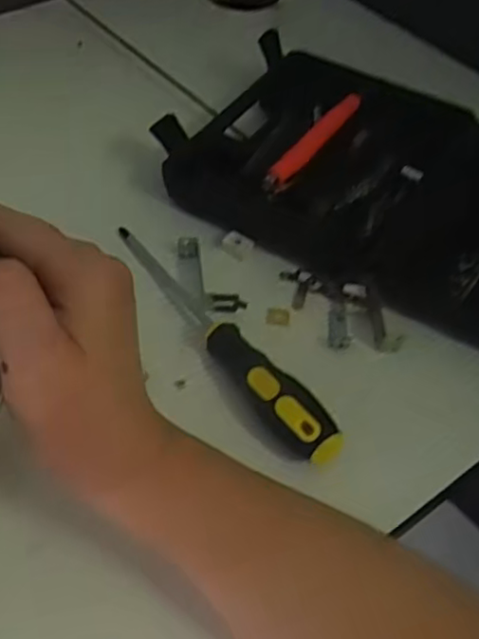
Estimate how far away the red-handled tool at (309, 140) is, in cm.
50.3
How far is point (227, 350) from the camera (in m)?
0.394
